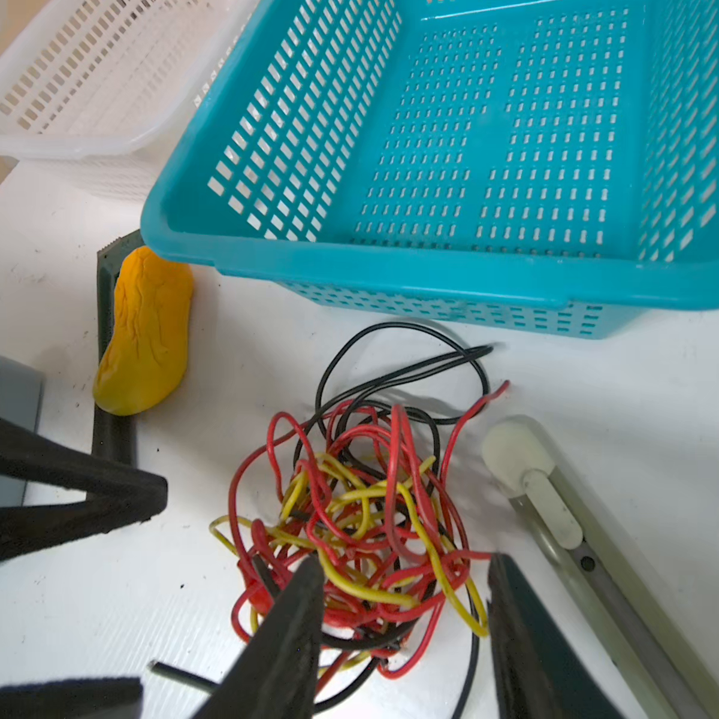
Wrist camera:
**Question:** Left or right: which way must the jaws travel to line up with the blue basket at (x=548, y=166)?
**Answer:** right

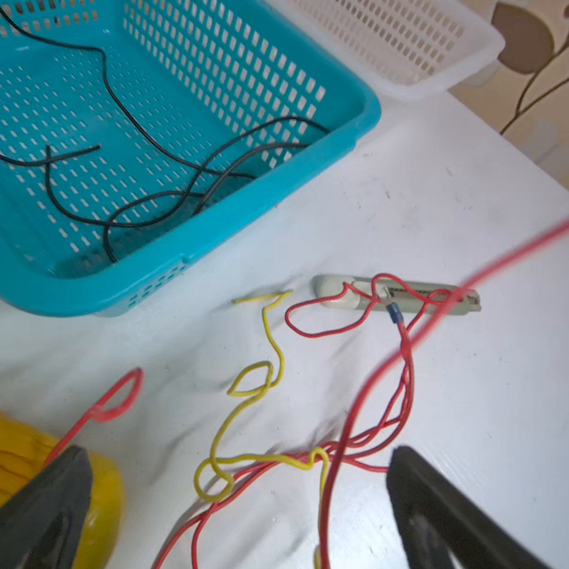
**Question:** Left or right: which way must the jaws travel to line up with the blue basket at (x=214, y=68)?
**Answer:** left

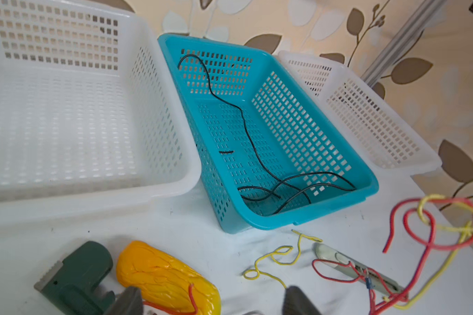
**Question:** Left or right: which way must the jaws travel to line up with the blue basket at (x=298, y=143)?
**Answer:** right

